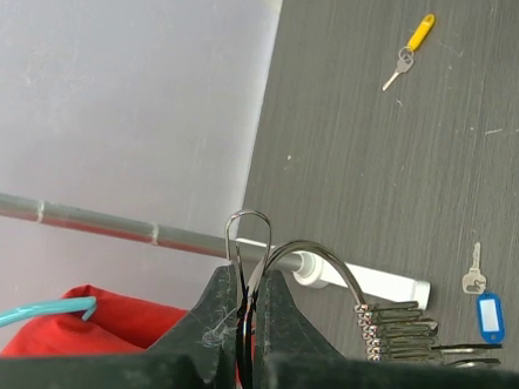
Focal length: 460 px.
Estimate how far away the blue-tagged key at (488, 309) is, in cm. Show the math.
Actual size ~ 4.7 cm
Edges: (486, 292), (494, 342)
Apparent size = sqrt((494 - 486)**2 + (342 - 292)**2) = 51 px
Distance from the camera = focal length * actual size / apparent size = 460 * 4.7 / 51 = 42.4 cm
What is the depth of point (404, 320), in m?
0.181
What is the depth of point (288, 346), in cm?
8.5
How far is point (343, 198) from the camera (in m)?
0.627
